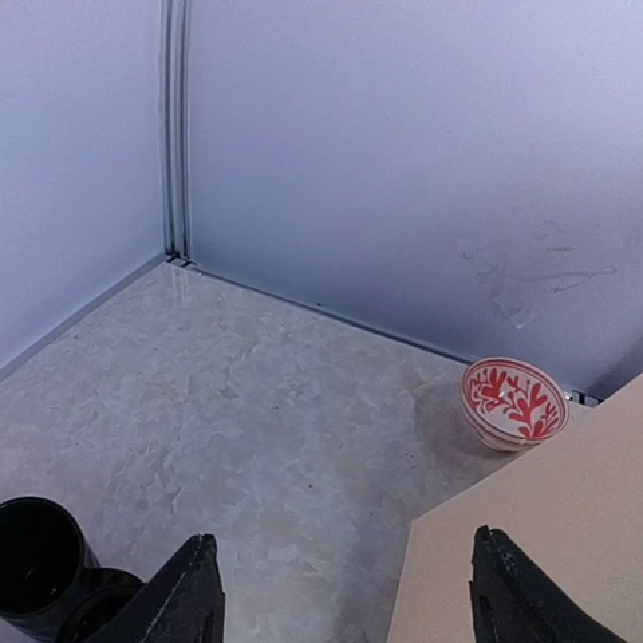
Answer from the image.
With respect to the dark cup at [24, 563], the red-patterned bowl at [513, 402] is positioned to the right in the frame.
Vertical direction of the dark cup at [24, 563] from the red-patterned bowl at [513, 402] in the frame: down
Pushing the red-patterned bowl at [513, 402] to the dark cup at [24, 563] moves it, in depth from the camera, closer
